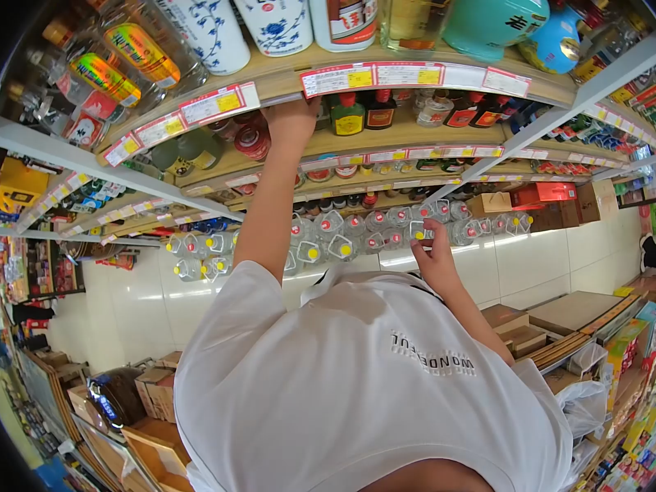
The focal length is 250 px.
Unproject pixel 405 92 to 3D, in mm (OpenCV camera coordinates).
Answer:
(171, -352, 479)

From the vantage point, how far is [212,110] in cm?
28.0

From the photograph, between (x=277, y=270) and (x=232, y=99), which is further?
(x=277, y=270)

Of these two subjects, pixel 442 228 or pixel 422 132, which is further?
pixel 422 132

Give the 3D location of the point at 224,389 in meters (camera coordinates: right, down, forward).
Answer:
(-0.083, 0.112, 0.163)

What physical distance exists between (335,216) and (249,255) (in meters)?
0.920

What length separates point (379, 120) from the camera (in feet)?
1.606

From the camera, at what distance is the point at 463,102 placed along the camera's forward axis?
426 millimetres

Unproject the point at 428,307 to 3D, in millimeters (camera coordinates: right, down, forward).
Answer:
(152, 94, 355)

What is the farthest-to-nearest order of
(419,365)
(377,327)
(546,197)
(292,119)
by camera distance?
(546,197), (292,119), (377,327), (419,365)

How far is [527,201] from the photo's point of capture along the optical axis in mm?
1039

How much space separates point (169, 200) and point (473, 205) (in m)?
1.369

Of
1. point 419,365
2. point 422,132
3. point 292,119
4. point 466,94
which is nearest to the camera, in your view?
point 419,365

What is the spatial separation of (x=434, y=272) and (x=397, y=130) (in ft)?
1.124

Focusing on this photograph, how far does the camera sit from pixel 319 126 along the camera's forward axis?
1.805 ft

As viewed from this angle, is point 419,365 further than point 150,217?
No

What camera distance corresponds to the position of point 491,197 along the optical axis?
1.113 m

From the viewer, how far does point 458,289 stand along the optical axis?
0.392 m

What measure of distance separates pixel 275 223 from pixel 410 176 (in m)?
0.602

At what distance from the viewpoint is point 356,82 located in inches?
10.46

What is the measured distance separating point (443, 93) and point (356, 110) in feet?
0.610

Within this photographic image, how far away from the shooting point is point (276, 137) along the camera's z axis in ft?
1.249

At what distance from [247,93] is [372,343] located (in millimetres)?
327
